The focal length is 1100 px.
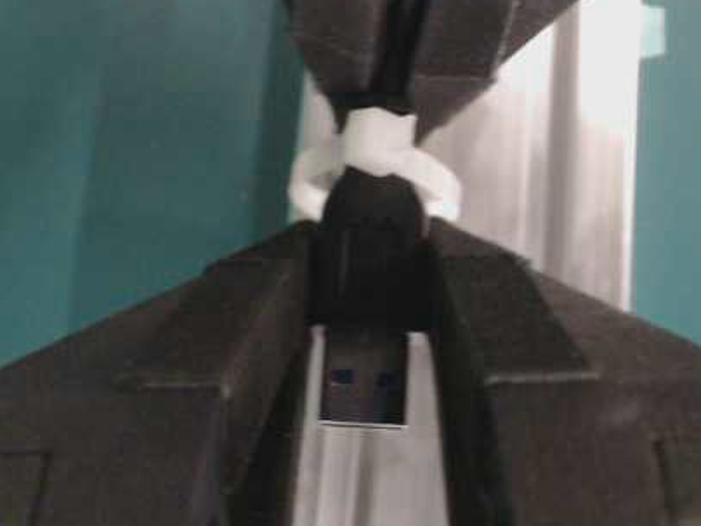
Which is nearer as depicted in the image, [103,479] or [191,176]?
[103,479]

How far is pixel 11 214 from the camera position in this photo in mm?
222

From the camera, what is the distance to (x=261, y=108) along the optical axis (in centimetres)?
22.5

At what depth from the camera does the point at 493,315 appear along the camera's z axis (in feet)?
0.342

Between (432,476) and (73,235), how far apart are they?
8.6cm

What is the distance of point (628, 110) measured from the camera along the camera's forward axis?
201mm

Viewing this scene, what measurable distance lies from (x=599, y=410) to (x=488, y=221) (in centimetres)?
12.0

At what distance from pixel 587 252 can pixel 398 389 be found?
57 millimetres

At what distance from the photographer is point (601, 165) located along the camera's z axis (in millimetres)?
199

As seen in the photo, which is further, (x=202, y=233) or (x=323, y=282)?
(x=202, y=233)

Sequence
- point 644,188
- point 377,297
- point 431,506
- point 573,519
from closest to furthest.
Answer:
point 573,519, point 377,297, point 431,506, point 644,188

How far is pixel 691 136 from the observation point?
220mm

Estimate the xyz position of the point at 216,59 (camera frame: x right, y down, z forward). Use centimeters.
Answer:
(-2.8, -4.2, 22.7)

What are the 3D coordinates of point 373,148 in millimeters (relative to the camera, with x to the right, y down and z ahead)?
(3, -16, 158)

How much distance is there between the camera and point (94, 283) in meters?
0.218

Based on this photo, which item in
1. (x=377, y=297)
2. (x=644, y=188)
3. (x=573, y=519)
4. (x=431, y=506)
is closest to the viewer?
(x=573, y=519)

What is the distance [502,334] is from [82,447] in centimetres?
3.8

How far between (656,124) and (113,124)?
0.110 m

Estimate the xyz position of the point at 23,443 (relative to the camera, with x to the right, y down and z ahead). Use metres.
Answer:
(-0.023, 0.013, 0.080)

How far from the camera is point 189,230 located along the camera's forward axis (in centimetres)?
22.0

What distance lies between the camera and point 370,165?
6.26 inches
